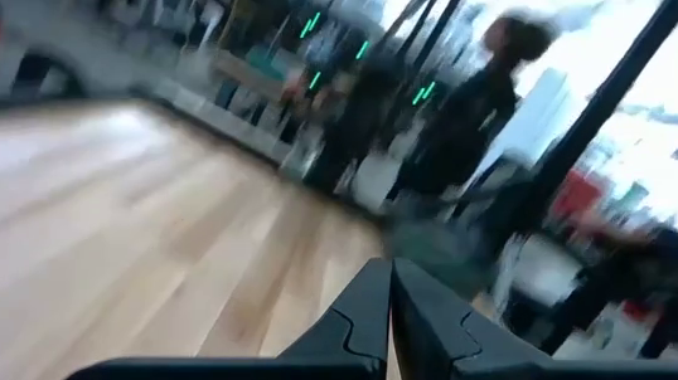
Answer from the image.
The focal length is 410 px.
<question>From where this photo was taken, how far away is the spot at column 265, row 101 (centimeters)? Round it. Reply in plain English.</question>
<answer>Its depth is about 173 cm.</answer>
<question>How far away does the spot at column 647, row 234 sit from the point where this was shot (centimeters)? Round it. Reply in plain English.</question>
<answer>Somewhere near 79 cm.</answer>
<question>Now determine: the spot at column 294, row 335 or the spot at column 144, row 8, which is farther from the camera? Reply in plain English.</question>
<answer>The farther one is the spot at column 144, row 8.</answer>
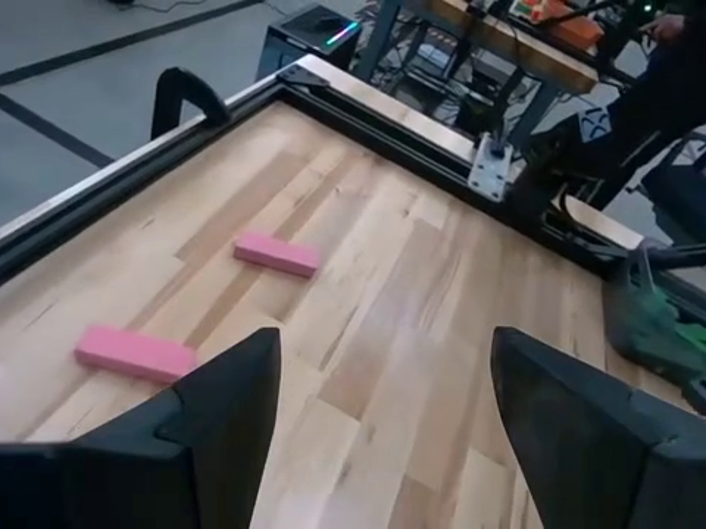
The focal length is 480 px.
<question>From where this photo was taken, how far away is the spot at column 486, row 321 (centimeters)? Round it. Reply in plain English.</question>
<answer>Its depth is about 50 cm.</answer>
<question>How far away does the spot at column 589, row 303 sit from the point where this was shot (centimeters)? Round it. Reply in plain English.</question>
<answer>Somewhere near 58 cm.</answer>
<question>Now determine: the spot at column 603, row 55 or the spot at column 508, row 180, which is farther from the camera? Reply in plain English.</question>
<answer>The farther one is the spot at column 603, row 55.</answer>
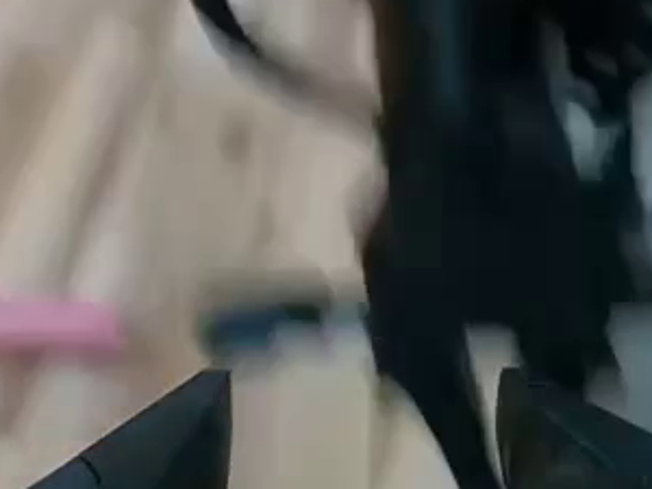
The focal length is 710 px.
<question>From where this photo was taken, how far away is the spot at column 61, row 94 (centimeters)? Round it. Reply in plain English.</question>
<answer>Its depth is about 44 cm.</answer>
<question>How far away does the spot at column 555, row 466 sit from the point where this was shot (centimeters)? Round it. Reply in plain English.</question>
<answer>Somewhere near 8 cm.</answer>
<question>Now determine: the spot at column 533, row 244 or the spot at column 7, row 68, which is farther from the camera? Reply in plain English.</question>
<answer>The farther one is the spot at column 7, row 68.</answer>
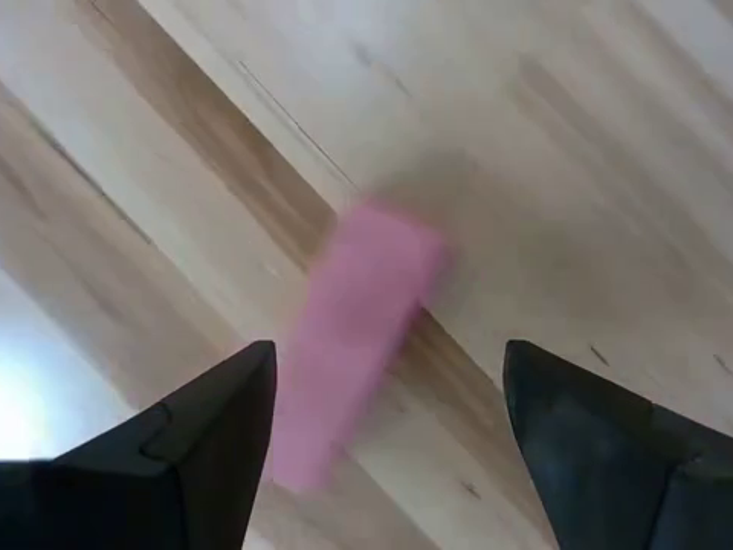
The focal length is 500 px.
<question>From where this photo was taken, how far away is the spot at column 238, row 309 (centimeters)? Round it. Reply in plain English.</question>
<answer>Its depth is about 13 cm.</answer>
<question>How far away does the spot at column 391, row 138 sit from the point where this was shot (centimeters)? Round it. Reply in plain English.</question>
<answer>Somewhere near 12 cm.</answer>
